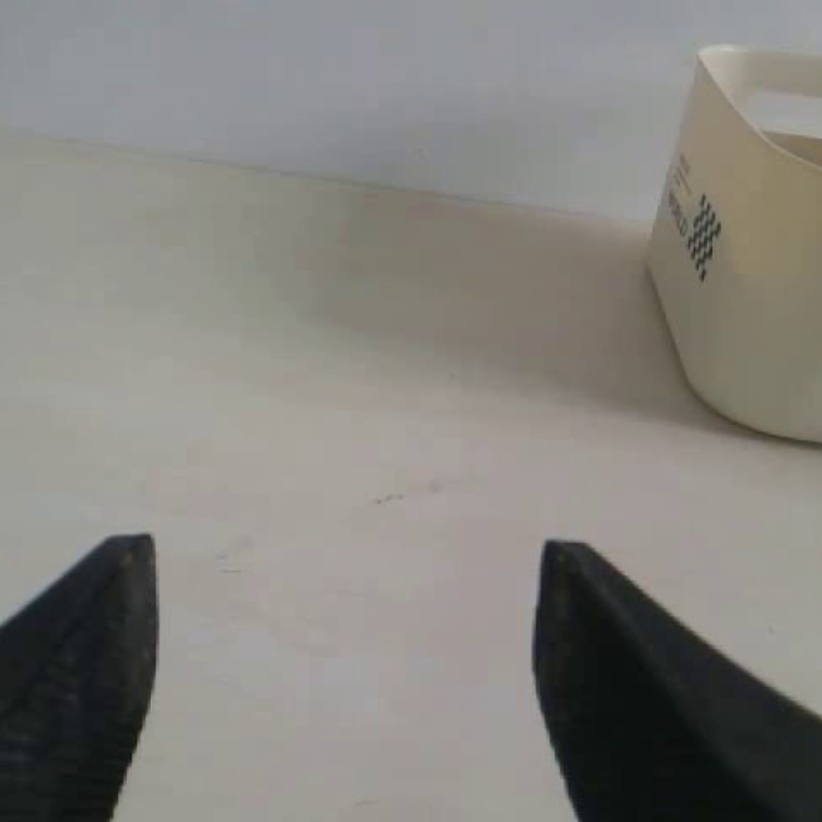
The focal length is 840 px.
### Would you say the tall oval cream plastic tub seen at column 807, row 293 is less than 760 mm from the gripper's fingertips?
yes

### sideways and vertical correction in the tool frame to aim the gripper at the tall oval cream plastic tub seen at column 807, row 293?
210 mm right; 31 mm down

